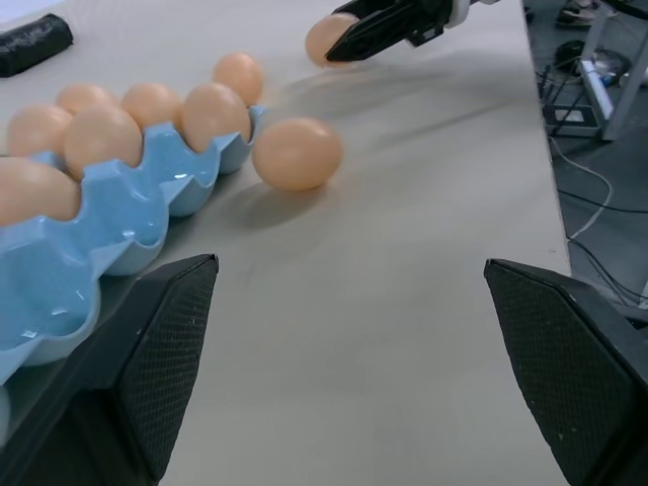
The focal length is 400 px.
<question>depth from camera for the point at [129, 450]
Give it in inches. Digits only.</question>
<answer>2.4</answer>
<question>Looking at this photo, what's the depth of the carton at [123, 228]? Give it in inches. Digits only.</question>
<answer>7.8</answer>
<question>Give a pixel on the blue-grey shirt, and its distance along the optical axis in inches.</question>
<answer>not in this picture</answer>
<question>Of the two, the point at [150, 181] and the point at [155, 327], which one is farther back?</question>
<answer>point at [150, 181]</answer>
